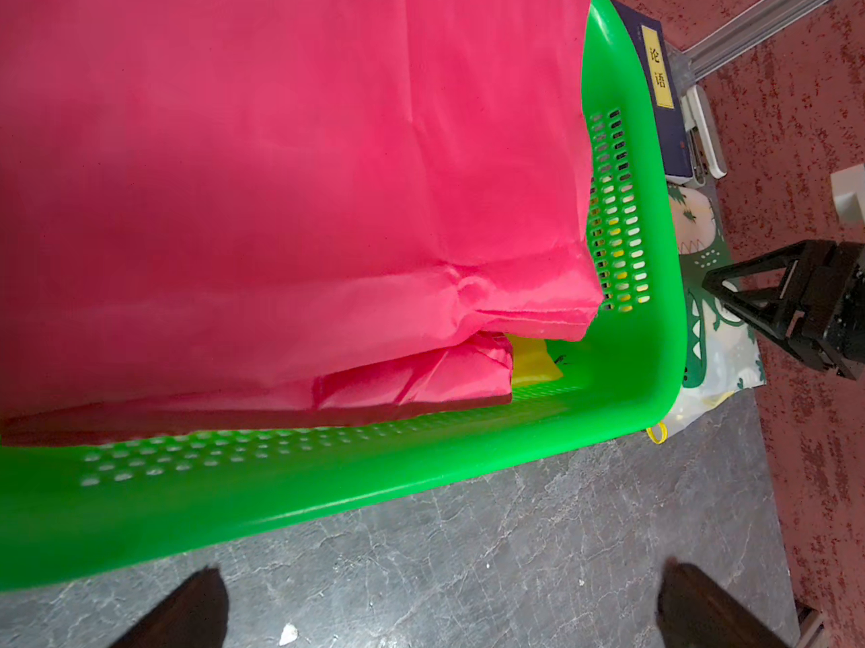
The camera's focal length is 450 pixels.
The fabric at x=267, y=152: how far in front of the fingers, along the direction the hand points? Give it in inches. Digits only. 4.2
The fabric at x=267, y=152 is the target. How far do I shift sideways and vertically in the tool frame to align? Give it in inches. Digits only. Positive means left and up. [2.4, 2.7]
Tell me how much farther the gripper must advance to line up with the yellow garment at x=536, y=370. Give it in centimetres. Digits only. 19.1
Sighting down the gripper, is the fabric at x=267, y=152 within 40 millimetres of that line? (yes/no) no
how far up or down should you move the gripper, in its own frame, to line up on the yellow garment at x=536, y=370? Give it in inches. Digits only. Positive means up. -2.6
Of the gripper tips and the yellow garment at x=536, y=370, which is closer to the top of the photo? the yellow garment at x=536, y=370
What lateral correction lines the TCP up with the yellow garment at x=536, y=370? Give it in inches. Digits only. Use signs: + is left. -2.4
